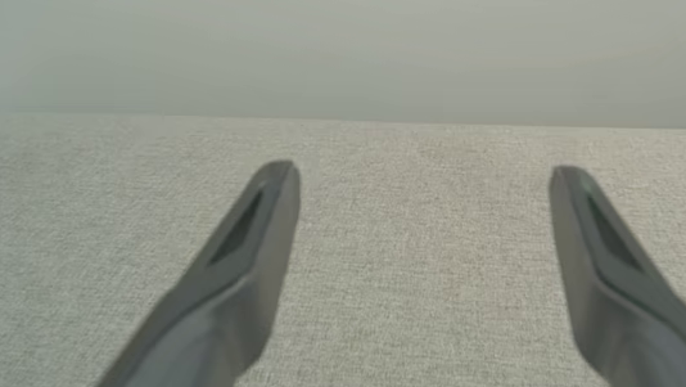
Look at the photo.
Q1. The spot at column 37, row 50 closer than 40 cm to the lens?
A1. no

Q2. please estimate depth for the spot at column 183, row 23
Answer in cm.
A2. 71.4 cm

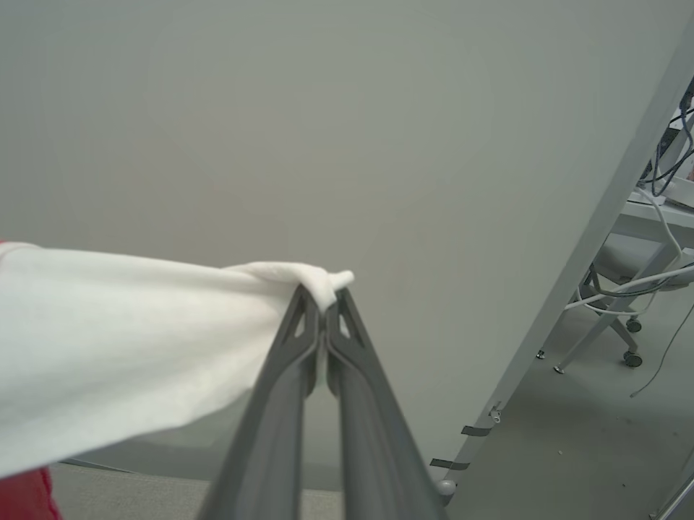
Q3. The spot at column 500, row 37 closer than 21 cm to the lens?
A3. no

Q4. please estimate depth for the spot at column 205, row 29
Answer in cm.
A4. 31.6 cm

